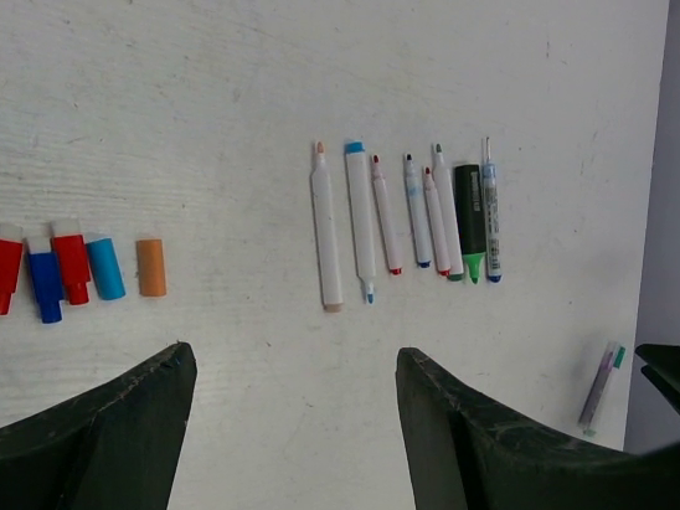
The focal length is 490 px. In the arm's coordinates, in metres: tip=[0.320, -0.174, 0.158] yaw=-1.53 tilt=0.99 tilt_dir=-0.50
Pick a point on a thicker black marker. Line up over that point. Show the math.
Thicker black marker: at (468, 212)
Where the gripper would land: (138, 316)
Error right in the image ≈ 0.265 m
Error up in the image ≈ 0.069 m
Image right, in the arm's axes = (cos(yaw), sin(yaw)) = (cos(-1.53), sin(-1.53)) = (0.041, -0.999)
Image up, in the arm's axes = (-sin(yaw), cos(yaw)) = (0.999, 0.041)
Move = error right × image right + error up × image up = 0.265 × (0.041, -0.999) + 0.069 × (0.999, 0.041) = (0.080, -0.262) m
Target = tip + move = (0.320, -0.174) + (0.080, -0.262) = (0.400, -0.436) m
Distance to move = √(0.080² + (-0.262)²) = 0.274 m
Lined up already (within 0.02 m)? 0.274 ≥ 0.02, so no
